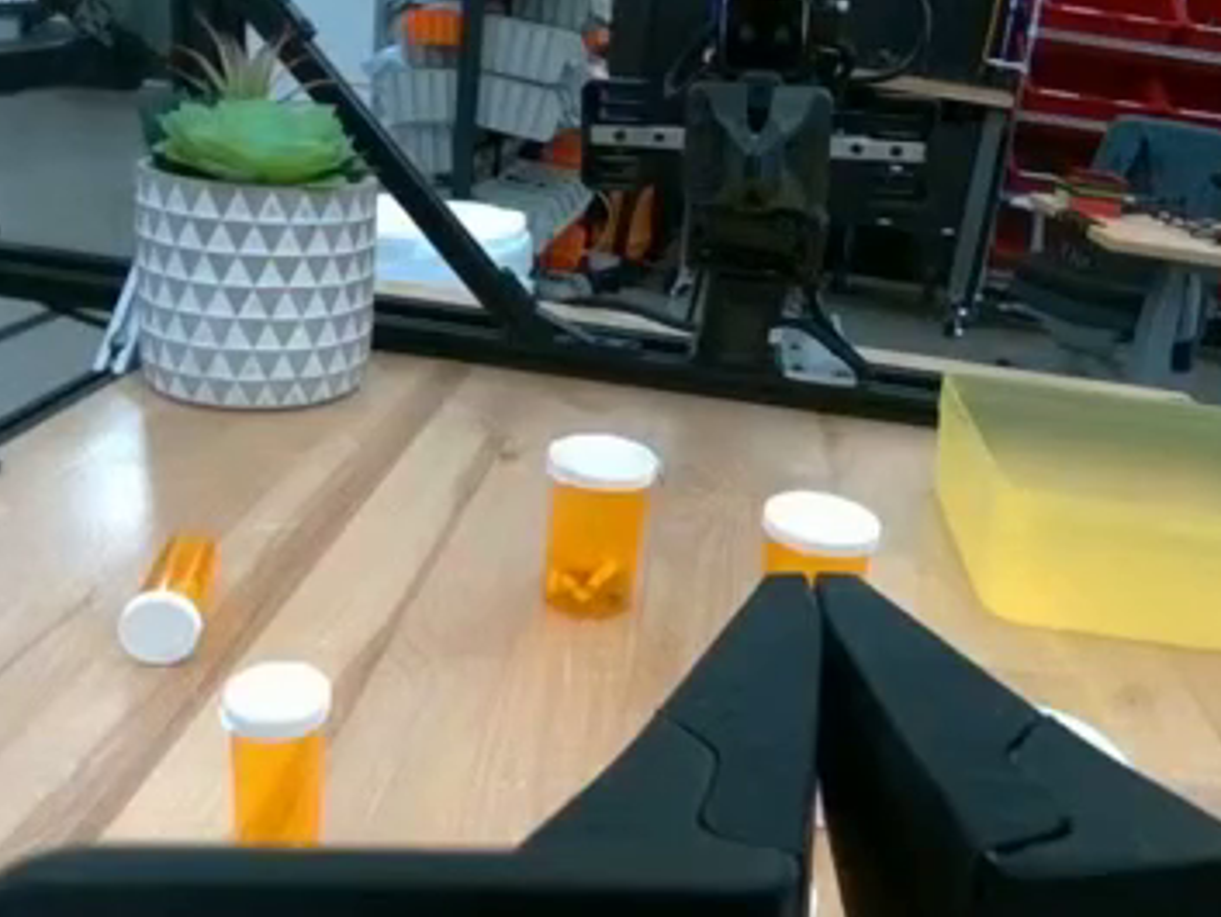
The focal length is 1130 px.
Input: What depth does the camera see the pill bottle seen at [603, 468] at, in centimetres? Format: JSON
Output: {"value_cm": 45.3}
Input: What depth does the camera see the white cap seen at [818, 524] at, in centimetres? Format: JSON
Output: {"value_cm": 43.1}
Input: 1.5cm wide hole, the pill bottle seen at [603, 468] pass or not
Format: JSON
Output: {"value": false}
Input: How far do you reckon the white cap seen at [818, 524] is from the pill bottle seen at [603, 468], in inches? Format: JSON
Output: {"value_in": 3.5}
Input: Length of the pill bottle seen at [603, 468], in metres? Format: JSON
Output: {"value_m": 0.073}
